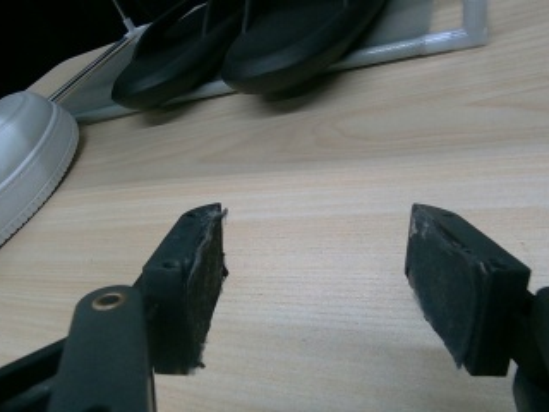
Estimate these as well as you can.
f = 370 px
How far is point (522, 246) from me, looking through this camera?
123 millimeters.
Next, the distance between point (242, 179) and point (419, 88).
111 millimeters.
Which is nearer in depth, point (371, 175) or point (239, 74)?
Point (371, 175).
